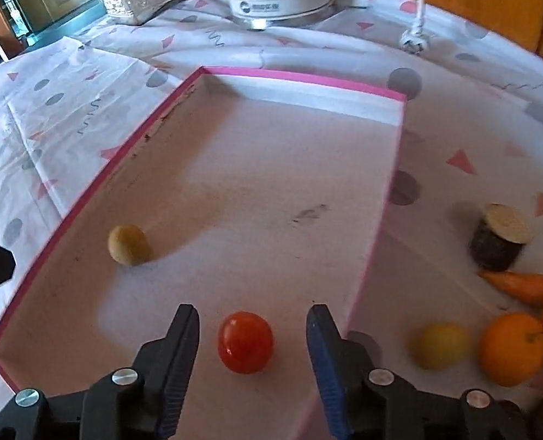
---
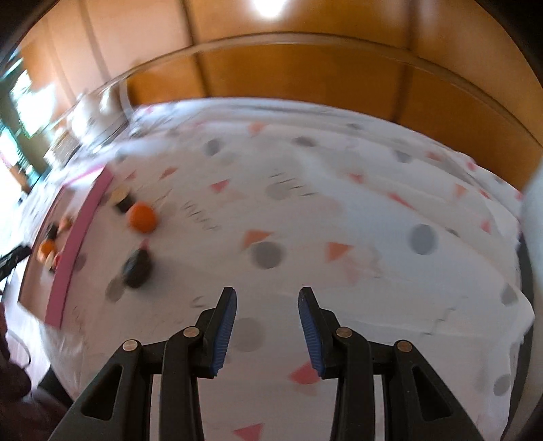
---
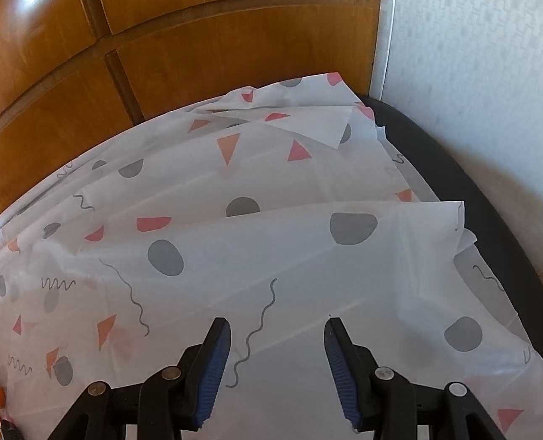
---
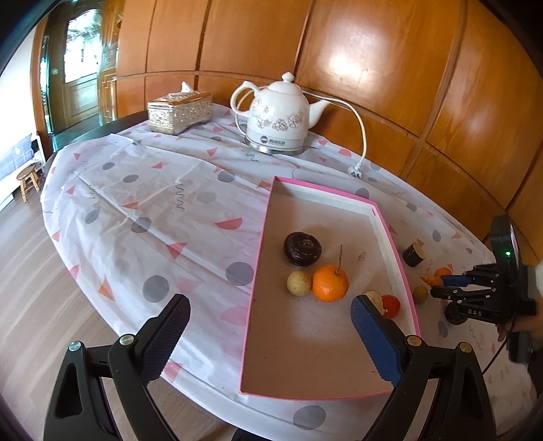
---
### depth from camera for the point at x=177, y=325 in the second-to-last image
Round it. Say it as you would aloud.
eighteen centimetres

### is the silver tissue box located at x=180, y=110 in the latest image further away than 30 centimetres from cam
yes

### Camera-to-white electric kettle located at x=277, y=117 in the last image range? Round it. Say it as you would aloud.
forty centimetres

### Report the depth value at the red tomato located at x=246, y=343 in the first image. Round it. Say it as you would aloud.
fifteen centimetres

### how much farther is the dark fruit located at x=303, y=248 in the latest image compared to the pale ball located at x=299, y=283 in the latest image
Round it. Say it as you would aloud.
three centimetres

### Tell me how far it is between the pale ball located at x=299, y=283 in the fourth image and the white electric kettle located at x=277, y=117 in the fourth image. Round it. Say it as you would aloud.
thirty-six centimetres

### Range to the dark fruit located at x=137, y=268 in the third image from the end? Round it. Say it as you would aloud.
eighteen centimetres

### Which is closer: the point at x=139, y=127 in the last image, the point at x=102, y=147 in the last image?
the point at x=102, y=147 in the last image

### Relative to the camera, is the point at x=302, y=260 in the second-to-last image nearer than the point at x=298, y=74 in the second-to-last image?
yes

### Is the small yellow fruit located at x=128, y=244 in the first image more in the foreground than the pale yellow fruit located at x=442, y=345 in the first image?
no

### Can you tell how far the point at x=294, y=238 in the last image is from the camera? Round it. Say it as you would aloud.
twenty-four centimetres

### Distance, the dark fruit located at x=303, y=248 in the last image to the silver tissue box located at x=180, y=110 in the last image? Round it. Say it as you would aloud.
forty-nine centimetres

